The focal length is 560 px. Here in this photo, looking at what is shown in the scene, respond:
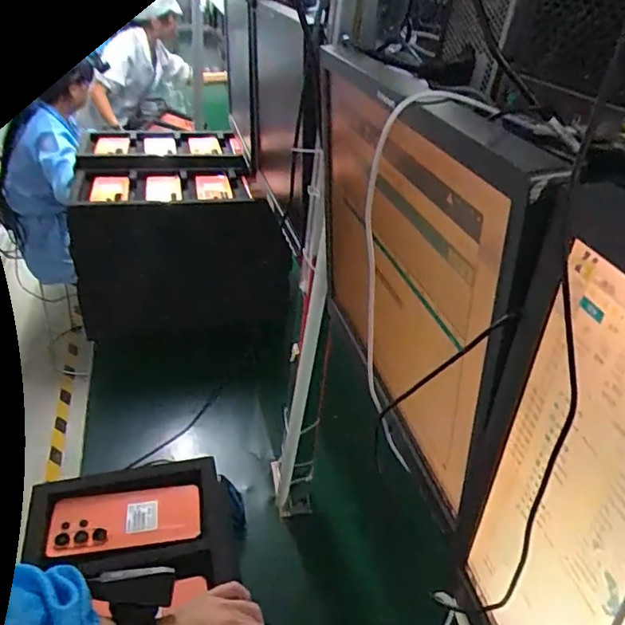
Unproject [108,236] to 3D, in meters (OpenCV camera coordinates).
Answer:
(-0.437, -0.163, 1.200)

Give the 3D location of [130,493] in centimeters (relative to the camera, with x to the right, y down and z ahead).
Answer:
(-22.3, 22.2, 68.6)

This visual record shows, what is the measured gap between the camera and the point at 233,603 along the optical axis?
1.836ft

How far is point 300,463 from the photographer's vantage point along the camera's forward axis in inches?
37.96

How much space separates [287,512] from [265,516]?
0.038 m

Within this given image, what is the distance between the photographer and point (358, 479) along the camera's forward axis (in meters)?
0.956

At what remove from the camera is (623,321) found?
0.759ft

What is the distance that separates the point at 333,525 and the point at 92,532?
44.1 centimetres

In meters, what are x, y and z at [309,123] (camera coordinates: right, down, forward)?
(-0.005, -0.327, 0.964)

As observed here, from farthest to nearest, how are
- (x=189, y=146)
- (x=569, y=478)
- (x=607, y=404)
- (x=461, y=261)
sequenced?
(x=189, y=146), (x=461, y=261), (x=569, y=478), (x=607, y=404)

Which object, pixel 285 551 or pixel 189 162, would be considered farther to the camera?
pixel 189 162

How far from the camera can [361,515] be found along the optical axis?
3.128 ft

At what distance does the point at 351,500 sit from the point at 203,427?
34.0 cm

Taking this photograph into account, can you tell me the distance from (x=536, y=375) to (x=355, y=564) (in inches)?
29.60

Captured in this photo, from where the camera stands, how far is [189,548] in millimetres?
635

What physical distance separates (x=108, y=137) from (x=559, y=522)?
4.515 ft

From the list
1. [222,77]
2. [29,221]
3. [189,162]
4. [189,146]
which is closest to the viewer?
[189,162]

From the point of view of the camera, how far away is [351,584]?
928 mm

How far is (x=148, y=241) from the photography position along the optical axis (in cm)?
119.5

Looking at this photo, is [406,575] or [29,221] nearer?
[406,575]

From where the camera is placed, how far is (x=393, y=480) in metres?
0.944

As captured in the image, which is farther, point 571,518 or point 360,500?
point 360,500

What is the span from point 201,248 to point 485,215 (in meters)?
0.947
